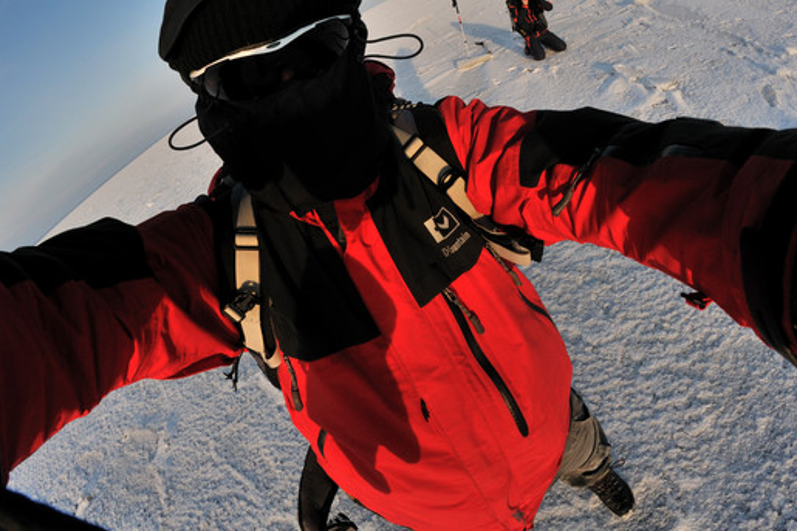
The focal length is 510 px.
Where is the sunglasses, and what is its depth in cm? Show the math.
Location: (276, 62)
Edge pixels: (201, 90), (350, 33)
Span in the image = √((350 − 201)² + (90 − 33)²) = 160 px
Real span ≈ 14.9 cm
Depth = focal length × real span / span in the image = 510 × 14.9 / 160 = 47.5 cm
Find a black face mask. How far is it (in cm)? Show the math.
Location: (302, 135)
Edge pixels: (209, 141), (387, 129)
Span in the image = √((387 − 209)² + (141 − 129)²) = 178 px
Real span ≈ 16.2 cm
Depth = focal length × real span / span in the image = 510 × 16.2 / 178 = 46.4 cm
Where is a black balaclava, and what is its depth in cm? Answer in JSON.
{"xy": [302, 112], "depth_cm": 46.9}
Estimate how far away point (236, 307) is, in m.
0.461
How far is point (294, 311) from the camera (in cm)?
46.1
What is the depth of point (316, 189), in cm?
45.7
